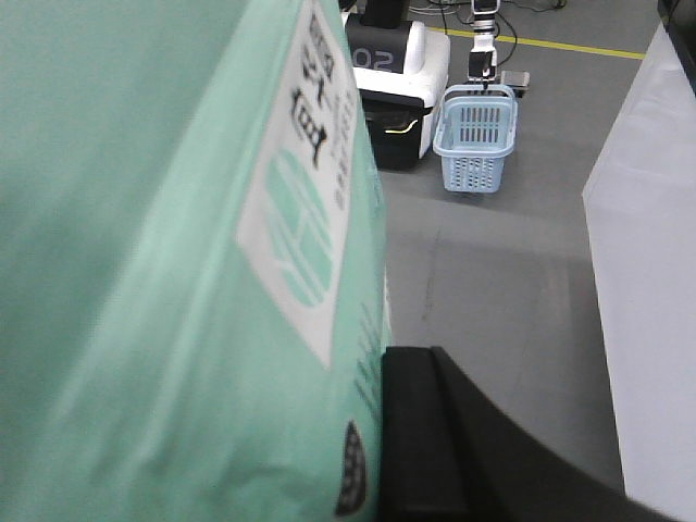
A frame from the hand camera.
> Tell me the distance from the viewpoint to the surface at (158, 506). Answer in centimetres.
6.0
> Quick sanity check: the surface at (288, 187) more than 4 cm out from the camera? (Y/N)
Y
> Compute the norm of the vector from the surface at (516, 63) to the surface at (170, 338). Answer in centimetres.
268.8
> Compare the surface at (170, 338) with the surface at (555, 259): which one is closer to the camera?
surface at (170, 338)
> Is the surface at (27, 244) nearer the camera than the surface at (516, 63), or is it the reverse?
surface at (27, 244)
> Depth to the surface at (511, 390), please. Answer in centimetres.
131.0
